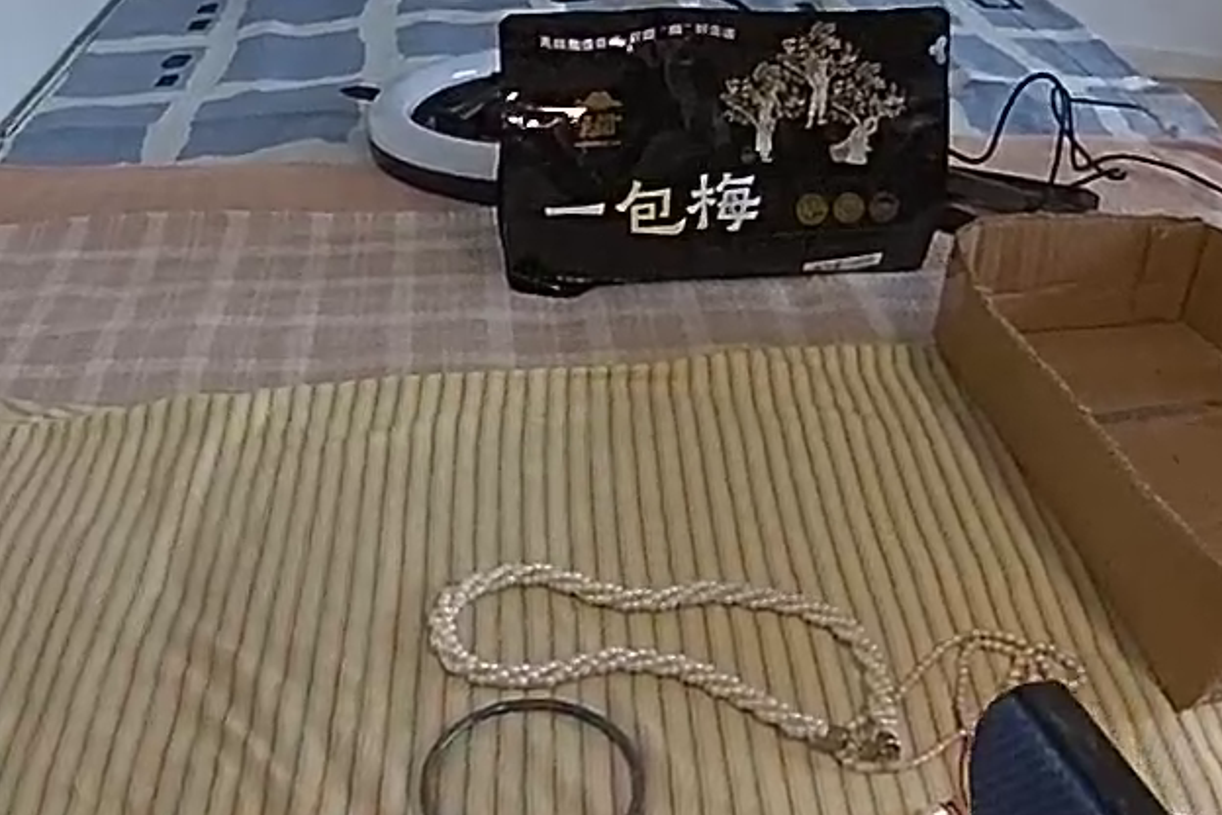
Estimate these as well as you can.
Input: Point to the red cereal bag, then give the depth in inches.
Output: No red cereal bag visible.
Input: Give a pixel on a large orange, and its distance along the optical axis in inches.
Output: Large orange not visible.
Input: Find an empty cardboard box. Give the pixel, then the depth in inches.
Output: (1217, 437), 18.9 inches
